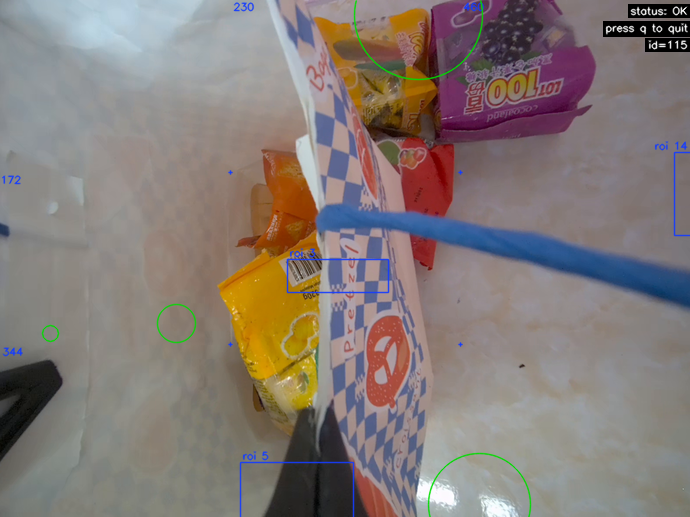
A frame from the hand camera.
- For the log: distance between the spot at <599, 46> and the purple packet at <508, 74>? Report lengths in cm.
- 14.7 cm.
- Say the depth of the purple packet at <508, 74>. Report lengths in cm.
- 30.6 cm.
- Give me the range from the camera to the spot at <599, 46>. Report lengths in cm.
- 36.2 cm.
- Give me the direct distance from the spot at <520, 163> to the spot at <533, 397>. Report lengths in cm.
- 23.2 cm.
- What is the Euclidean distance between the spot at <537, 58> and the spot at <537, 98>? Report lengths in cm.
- 3.6 cm.
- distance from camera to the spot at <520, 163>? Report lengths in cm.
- 35.3 cm.
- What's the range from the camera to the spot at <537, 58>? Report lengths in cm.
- 30.1 cm.
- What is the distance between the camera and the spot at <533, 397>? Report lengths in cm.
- 30.2 cm.
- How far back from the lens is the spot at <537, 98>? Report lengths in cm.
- 30.0 cm.
